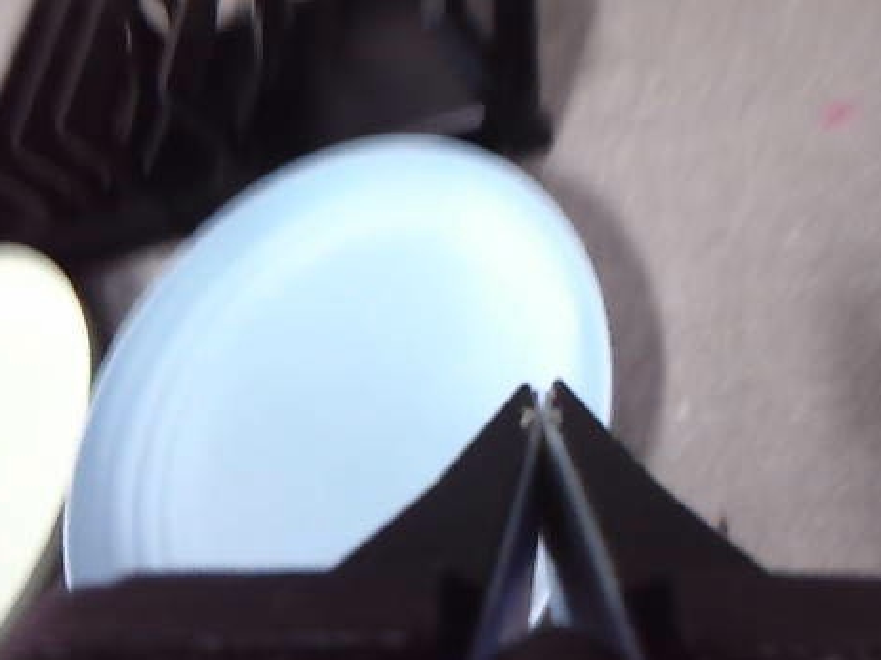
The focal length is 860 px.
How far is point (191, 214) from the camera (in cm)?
36.5
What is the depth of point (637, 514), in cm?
9.0
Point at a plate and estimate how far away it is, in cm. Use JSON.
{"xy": [344, 327], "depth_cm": 32.3}
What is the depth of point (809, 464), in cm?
23.2
